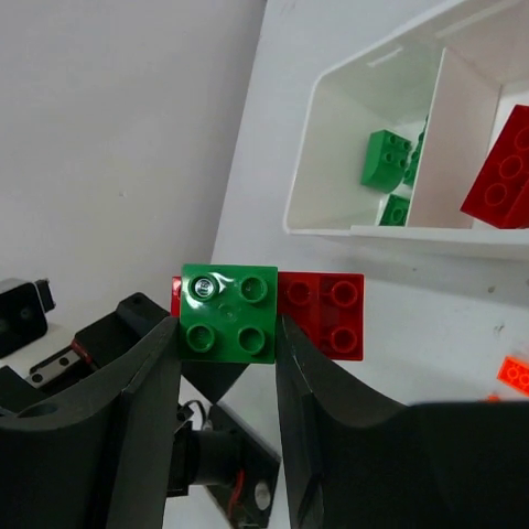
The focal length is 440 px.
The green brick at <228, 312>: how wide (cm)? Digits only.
3.0

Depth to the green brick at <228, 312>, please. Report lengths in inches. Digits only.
5.4

